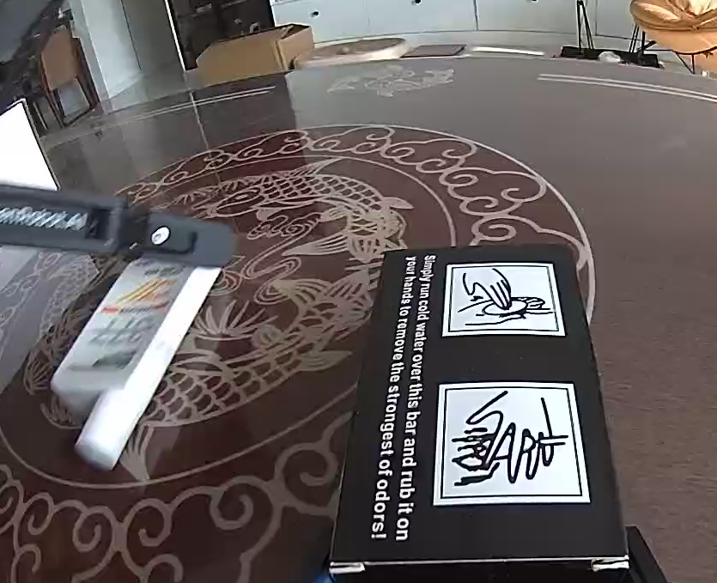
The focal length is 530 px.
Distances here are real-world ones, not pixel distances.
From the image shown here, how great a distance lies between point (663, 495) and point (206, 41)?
3.75 meters

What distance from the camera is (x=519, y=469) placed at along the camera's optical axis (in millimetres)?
96

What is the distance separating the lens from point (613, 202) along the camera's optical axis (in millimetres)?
231

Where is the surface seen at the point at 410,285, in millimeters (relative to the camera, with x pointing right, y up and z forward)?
(15, 2, 150)

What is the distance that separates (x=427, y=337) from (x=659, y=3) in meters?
1.97

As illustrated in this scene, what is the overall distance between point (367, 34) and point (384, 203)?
283.7 cm

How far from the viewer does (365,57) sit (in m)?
2.43

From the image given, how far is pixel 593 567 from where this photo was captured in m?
0.08

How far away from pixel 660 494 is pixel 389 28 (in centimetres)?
295.7

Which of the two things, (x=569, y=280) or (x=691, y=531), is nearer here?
(x=691, y=531)

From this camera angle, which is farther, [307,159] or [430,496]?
[307,159]

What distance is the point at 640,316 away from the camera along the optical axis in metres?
0.17

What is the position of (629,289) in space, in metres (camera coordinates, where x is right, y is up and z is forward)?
(0.101, 0.004, 0.180)

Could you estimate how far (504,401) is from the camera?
111 mm

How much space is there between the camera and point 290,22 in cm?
286.4

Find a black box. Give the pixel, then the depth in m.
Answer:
[476, 406], 0.111 m

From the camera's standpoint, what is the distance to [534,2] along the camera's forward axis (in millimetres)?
2238

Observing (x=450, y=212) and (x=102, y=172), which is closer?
(x=450, y=212)
